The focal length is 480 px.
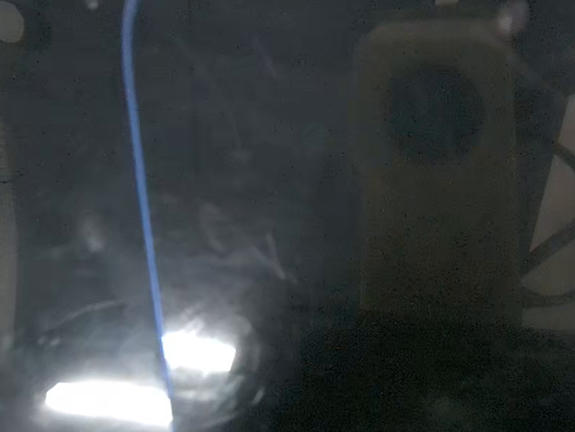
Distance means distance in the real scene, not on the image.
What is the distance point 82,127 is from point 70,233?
22mm

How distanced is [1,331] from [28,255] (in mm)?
20

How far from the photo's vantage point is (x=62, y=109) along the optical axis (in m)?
0.115

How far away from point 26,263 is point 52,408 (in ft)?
0.114

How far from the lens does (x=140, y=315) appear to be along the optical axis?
0.117 meters

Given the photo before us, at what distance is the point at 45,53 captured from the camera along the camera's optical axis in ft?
0.374

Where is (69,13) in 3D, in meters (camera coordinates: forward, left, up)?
(0.112, 0.042, 0.037)

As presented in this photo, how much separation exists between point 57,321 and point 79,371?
0.50 inches

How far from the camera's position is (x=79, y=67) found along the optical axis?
0.113 metres

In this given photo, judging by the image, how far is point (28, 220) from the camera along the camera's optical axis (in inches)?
4.71

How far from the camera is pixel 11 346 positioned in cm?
12.5

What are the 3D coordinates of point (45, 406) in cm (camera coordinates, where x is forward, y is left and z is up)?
(12.6, 5.8, -4.5)

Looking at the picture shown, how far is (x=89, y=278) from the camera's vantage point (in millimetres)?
119

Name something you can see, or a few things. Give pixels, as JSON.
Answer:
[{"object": "blue phone", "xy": [448, 206]}]

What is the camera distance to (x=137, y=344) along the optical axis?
11.9cm
